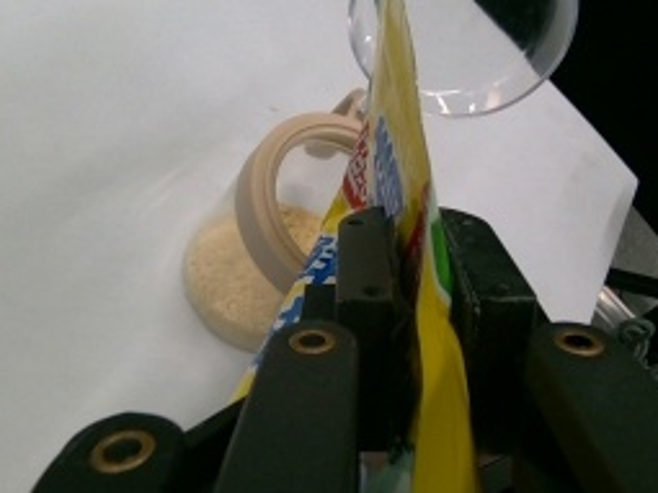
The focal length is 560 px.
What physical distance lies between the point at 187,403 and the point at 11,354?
7.3cm

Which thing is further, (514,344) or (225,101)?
(225,101)

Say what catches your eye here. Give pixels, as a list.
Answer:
- yellow film (427, 365)
- clear round disc (478, 27)

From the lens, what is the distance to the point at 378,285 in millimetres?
85

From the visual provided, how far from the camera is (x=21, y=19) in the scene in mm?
276

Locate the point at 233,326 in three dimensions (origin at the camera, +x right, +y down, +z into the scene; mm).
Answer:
(-42, 36, 252)

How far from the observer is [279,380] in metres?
0.066

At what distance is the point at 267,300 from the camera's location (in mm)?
252

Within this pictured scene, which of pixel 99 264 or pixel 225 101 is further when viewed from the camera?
pixel 225 101

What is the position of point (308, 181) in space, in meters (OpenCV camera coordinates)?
(-0.011, -0.037, 0.322)

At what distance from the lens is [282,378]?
67mm

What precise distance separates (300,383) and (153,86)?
26.7 cm

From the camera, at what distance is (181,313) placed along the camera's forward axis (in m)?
0.263

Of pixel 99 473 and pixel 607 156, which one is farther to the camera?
pixel 607 156

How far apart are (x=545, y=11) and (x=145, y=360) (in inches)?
8.36

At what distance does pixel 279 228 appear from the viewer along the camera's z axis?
195 millimetres

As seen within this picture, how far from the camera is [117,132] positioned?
0.913 ft

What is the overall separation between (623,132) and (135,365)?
952 mm
